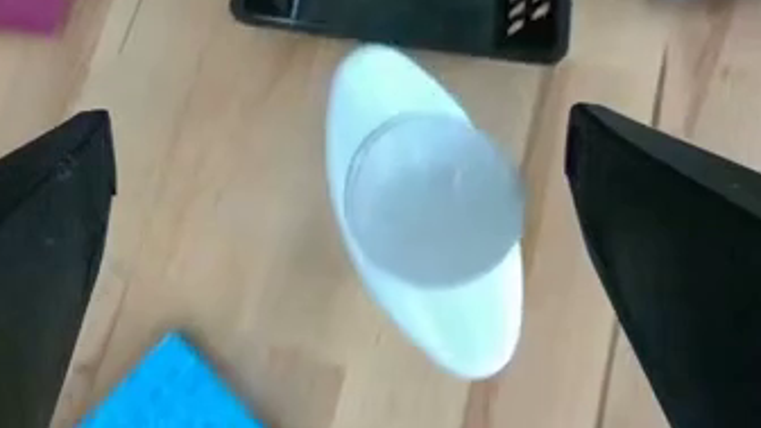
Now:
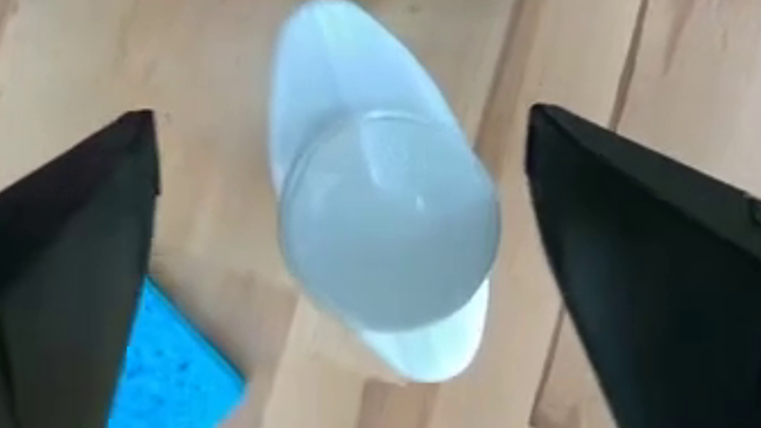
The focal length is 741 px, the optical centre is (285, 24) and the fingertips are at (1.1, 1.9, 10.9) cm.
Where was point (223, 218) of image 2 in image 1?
[269, 297]
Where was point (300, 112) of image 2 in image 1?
[352, 136]
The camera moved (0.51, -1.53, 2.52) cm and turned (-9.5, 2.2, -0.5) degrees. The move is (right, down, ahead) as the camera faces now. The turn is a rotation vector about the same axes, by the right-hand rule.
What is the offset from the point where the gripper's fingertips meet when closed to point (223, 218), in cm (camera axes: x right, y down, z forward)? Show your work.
Match in image 1: (269, 297)
Lens distortion: small
With the camera's turn undone = (269, 297) rotated by (9.5, -2.2, 0.5) degrees = (240, 164)
Disparity in y = 164 - 218 = -54 px
Pixels from centre = 164 - 24 = 140 px
Depth = (focal length × move down - pixels from centre × move ahead) / disparity = (741 × (-1.53) - 140 × 2.52) / (-54) = (-1133.73 - 352.8) / (-54) = -1486.53 / (-54) = 27.5 cm
Right of the camera = (x - centre x) × depth / focal length = (223 - 285) × 27.5 / 741 = -2.3 cm
Down from the camera = (y - centre y) × depth / focal length = (218 - 24) × 27.5 / 741 = 7.2 cm
Offset = (right, down, depth) - fingertips = (-2.3, 7.2, 27.5) - (1.1, 1.9, 10.9) = (-3.4, 5.3, 16.6) cm
Between the fingers? no
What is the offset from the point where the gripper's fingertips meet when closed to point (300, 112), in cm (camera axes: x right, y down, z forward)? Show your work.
Match in image 1: (352, 136)
Lens distortion: small
With the camera's turn undone = (352, 136) rotated by (9.5, -2.2, 0.5) degrees = (322, 13)
Disparity in y = 13 - 112 = -99 px
Pixels from centre = 13 - 24 = -11 px
Depth = (focal length × move down - pixels from centre × move ahead) / disparity = (741 × (-1.53) - (-11) × 2.52) / (-99) = (-1133.73 - (-27.72)) / (-99) = -1106.01 / (-99) = 11.2 cm
Right of the camera = (x - centre x) × depth / focal length = (300 - 285) × 11.2 / 741 = 0.2 cm
Down from the camera = (y - centre y) × depth / focal length = (112 - 24) × 11.2 / 741 = 1.3 cm
Offset = (right, down, depth) - fingertips = (0.2, 1.3, 11.2) - (1.1, 1.9, 10.9) = (-0.9, -0.6, 0.3) cm
Between the fingers? yes
